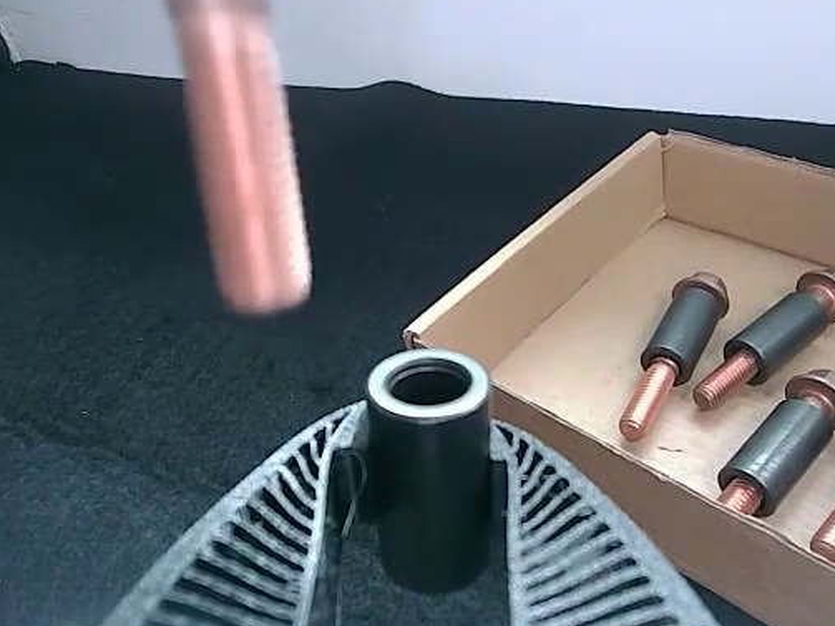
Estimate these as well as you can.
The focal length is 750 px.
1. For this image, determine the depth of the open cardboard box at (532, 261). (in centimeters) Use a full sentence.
The open cardboard box at (532, 261) appears at a camera distance of 27.3 cm.
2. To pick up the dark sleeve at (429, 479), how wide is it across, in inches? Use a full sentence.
The estimated width of the dark sleeve at (429, 479) is 0.8 in.
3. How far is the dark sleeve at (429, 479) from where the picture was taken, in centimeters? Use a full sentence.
Along the camera's viewing axis, the dark sleeve at (429, 479) is 11.4 cm out.
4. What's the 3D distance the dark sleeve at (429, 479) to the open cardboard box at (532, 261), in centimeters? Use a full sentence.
The estimated distance from the open cardboard box at (532, 261) to the dark sleeve at (429, 479) is 16.9 cm.
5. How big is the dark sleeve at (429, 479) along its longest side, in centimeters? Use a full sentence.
The physical length of the dark sleeve at (429, 479) comes to roughly 4.2 cm.
